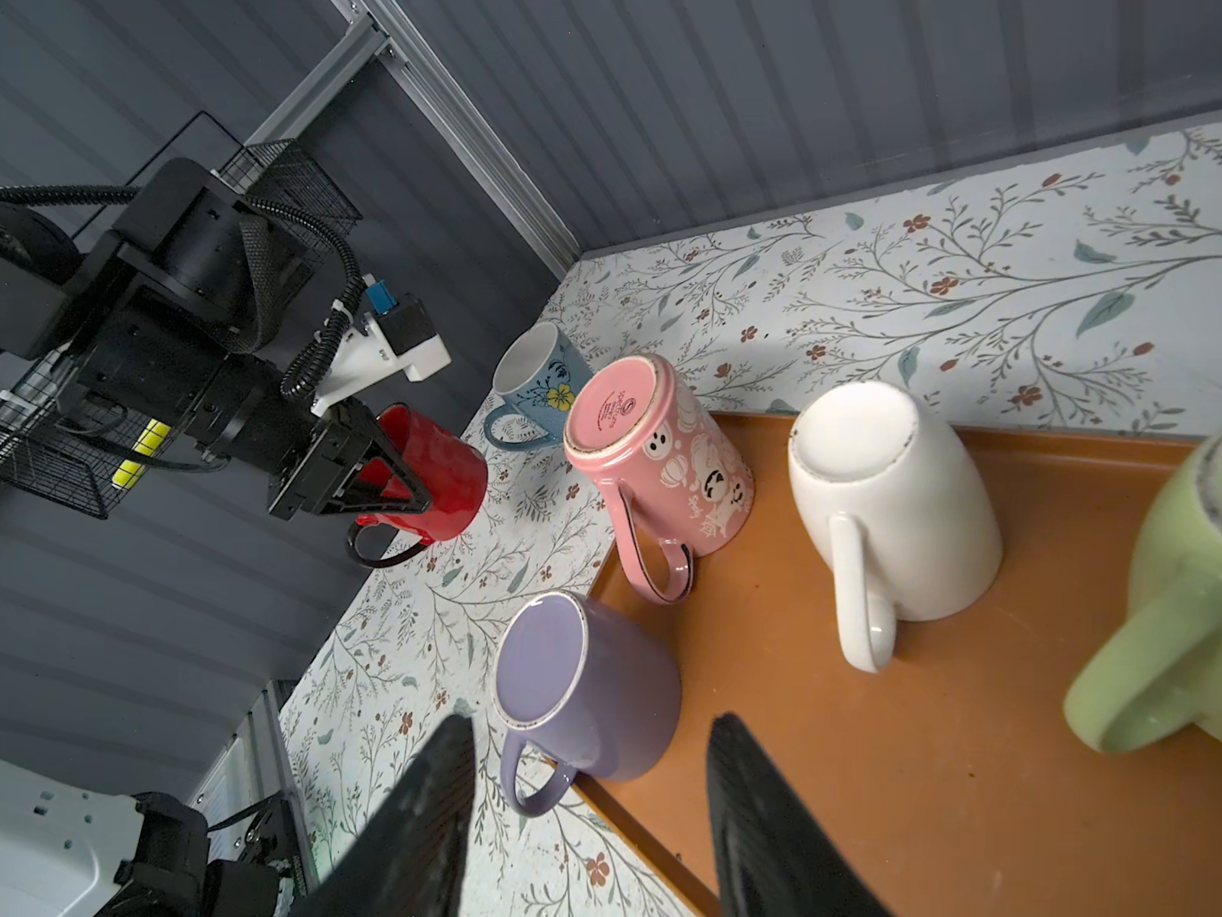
Q: If both were the same real size, which would look bigger in the photo: the blue mug at column 544, row 374 or the white mug at column 890, row 494?
A: The white mug.
Q: If the red mug at column 437, row 456 should be pushed away from the white mug at column 890, row 494, do the fingers go on its left or right side in the camera image?
A: Right.
Q: When the white mug at column 890, row 494 and the red mug at column 437, row 456 are slid together sideways, which edge of the red mug at column 437, row 456 makes contact, left or right?
A: Right.
